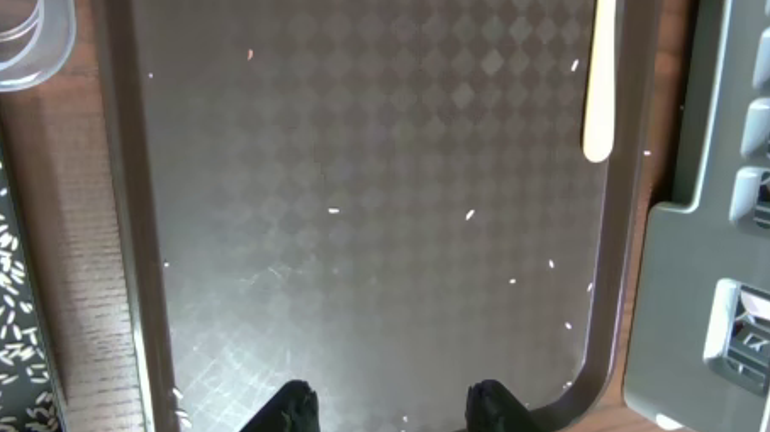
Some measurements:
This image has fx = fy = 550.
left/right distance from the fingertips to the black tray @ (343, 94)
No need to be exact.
2 centimetres to the left
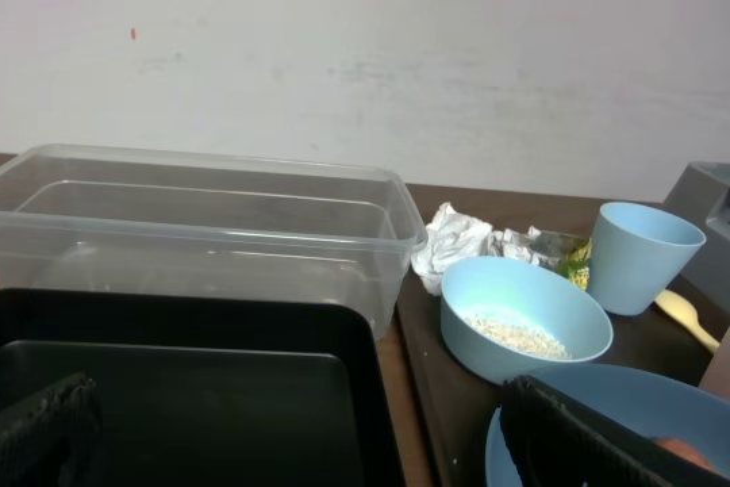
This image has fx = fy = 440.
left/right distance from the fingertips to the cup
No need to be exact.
28 centimetres to the right
